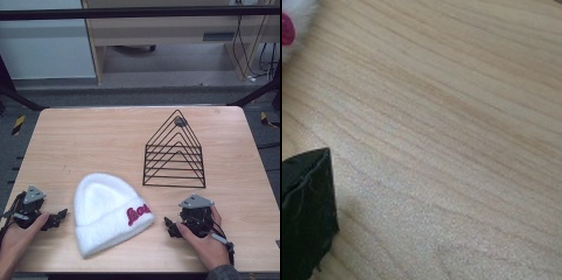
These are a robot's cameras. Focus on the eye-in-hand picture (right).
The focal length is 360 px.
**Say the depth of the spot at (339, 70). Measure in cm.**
12.9cm.

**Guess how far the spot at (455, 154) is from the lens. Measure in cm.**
11.0cm.

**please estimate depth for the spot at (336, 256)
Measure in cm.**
9.8cm.

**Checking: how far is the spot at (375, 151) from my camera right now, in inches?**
4.4in.

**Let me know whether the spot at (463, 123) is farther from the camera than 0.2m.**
Nope.

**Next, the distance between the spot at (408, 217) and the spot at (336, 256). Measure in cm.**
2.2cm.

